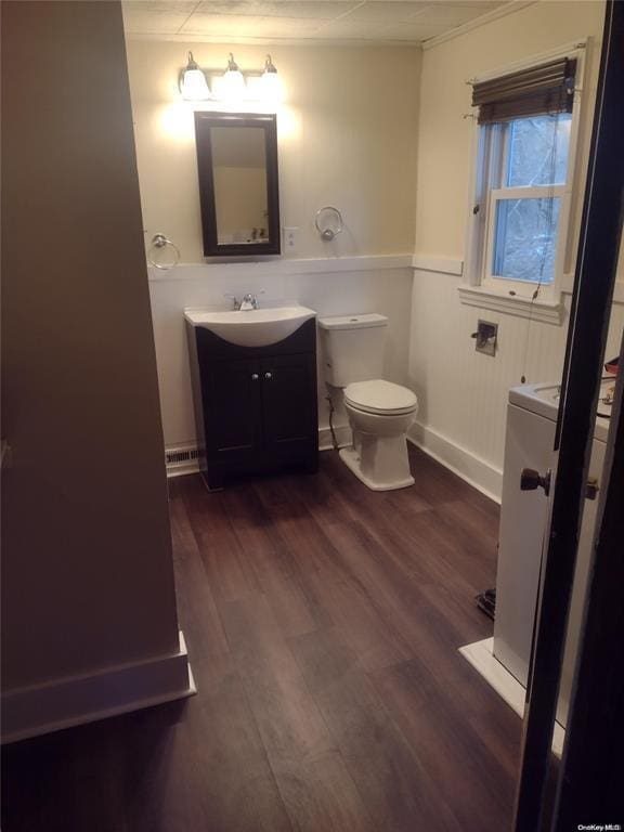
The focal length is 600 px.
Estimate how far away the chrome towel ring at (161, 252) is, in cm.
304.3
